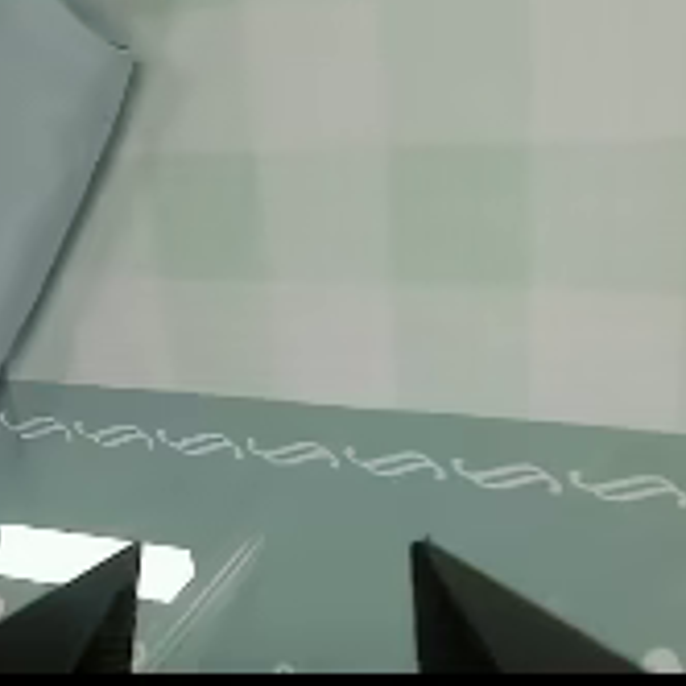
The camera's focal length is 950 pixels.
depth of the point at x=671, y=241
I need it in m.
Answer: 0.255 m
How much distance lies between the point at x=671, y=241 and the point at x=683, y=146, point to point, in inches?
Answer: 1.0 in
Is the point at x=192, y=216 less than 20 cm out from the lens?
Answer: no
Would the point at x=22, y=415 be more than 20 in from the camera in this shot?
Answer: no
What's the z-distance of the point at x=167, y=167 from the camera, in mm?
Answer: 294 mm
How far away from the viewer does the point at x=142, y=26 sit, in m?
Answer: 0.280 m
